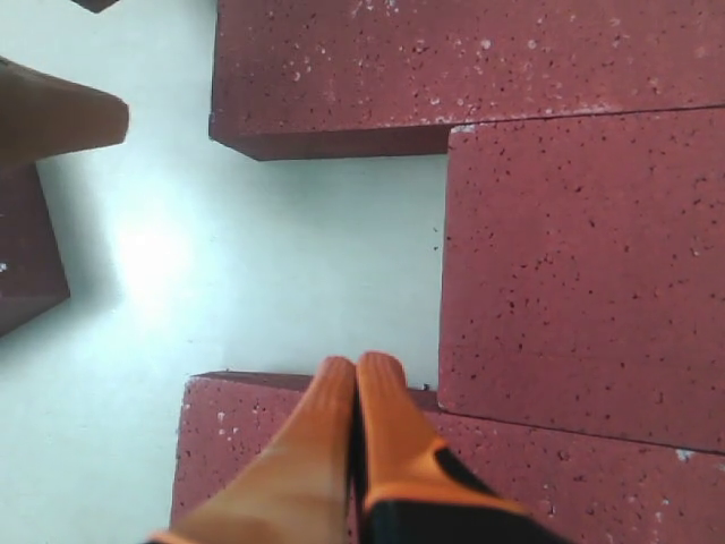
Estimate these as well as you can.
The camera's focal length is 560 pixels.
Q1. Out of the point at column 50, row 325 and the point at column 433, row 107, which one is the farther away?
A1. The point at column 50, row 325

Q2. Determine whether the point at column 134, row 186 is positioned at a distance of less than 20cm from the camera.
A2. Nope

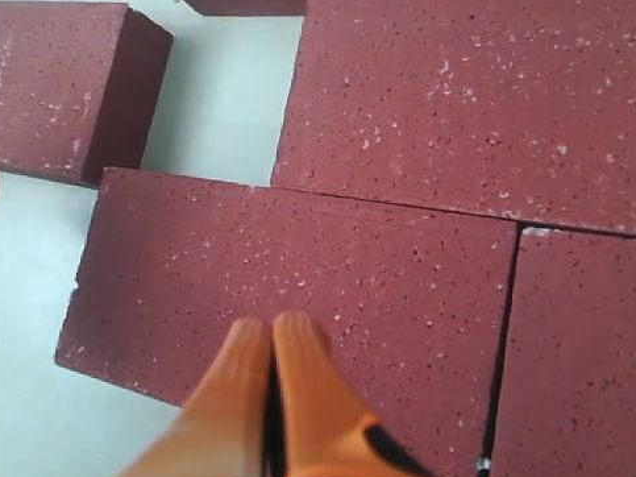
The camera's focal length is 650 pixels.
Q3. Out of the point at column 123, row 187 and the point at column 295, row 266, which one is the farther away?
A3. The point at column 123, row 187

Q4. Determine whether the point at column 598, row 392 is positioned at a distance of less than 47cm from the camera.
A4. Yep

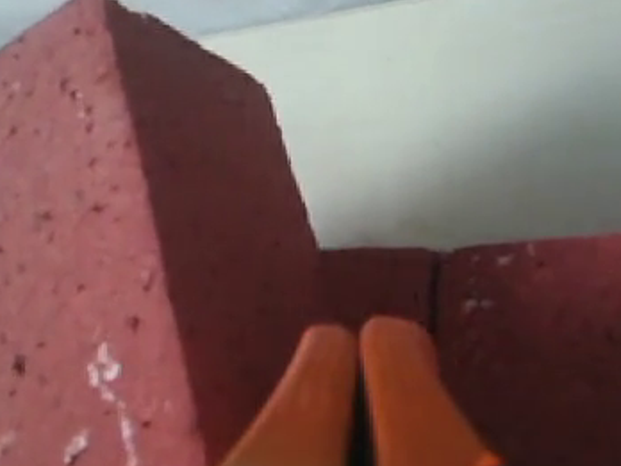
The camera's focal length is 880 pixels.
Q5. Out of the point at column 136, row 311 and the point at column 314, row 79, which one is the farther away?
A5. The point at column 314, row 79

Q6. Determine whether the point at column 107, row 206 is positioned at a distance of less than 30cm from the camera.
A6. Yep

